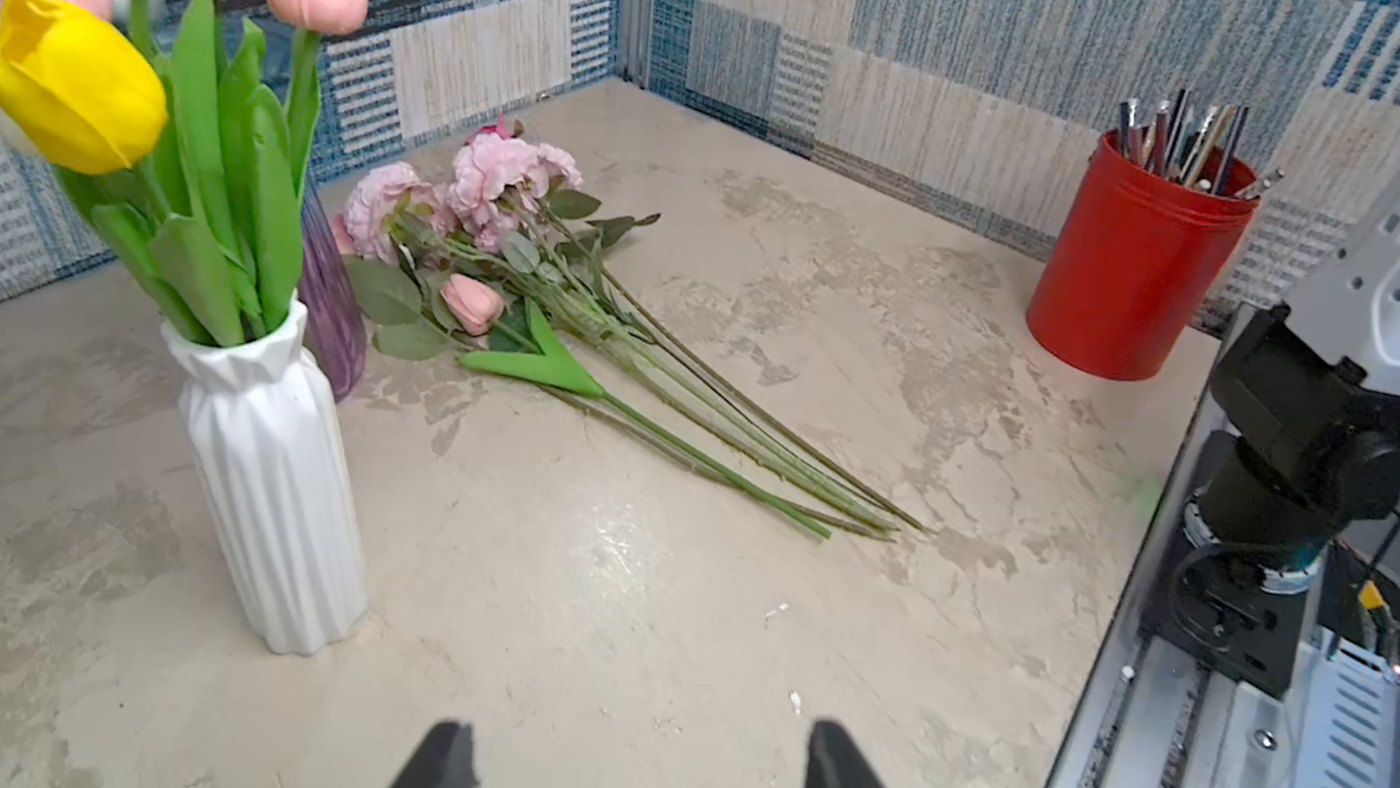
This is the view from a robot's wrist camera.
Compared with the white ribbed vase, the red cup sits to the right in the photo.
Toward the white ribbed vase, the red cup must move in the image in this vertical direction: down.
